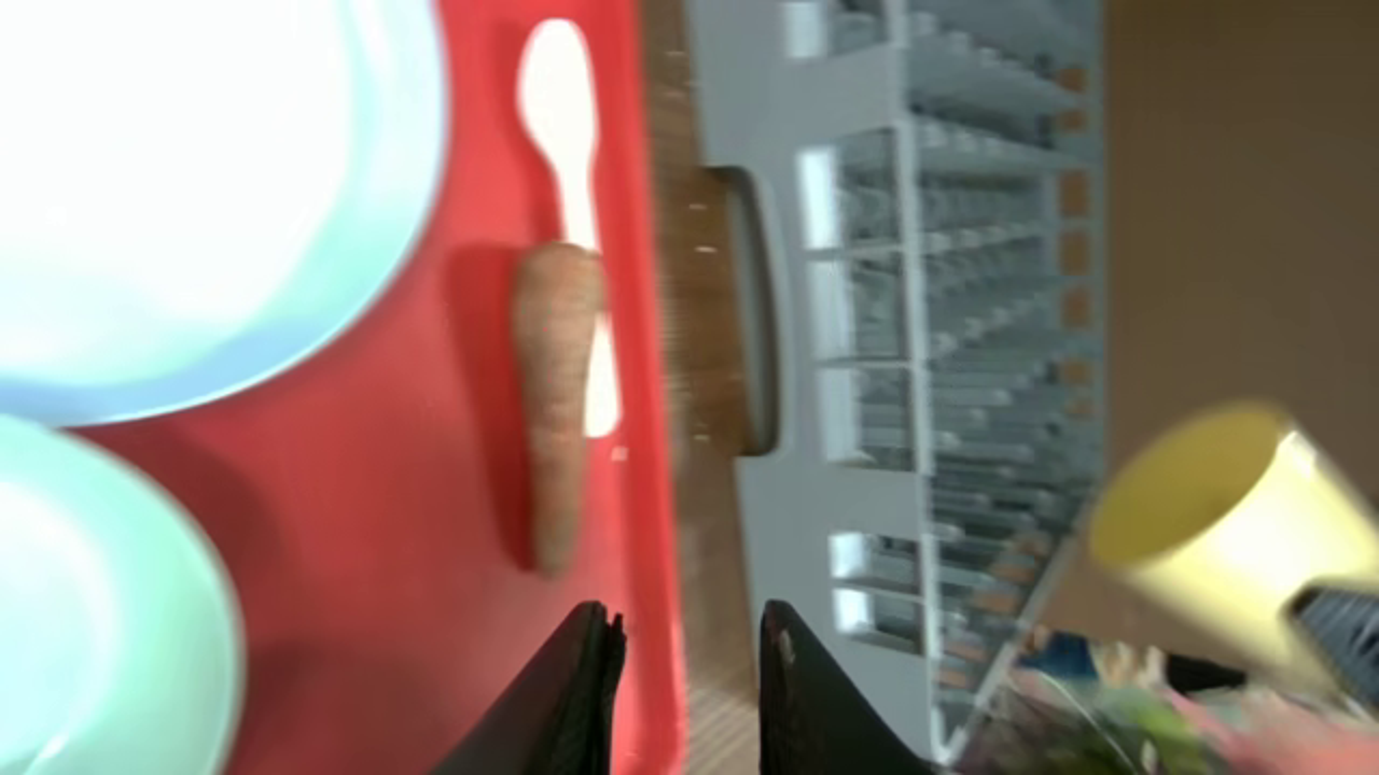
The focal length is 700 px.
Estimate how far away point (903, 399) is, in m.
0.329
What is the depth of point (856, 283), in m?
0.330
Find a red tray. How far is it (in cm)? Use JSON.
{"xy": [347, 474], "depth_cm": 21.6}
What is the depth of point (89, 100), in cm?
16.6
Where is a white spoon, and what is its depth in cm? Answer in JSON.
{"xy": [556, 106], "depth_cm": 26.4}
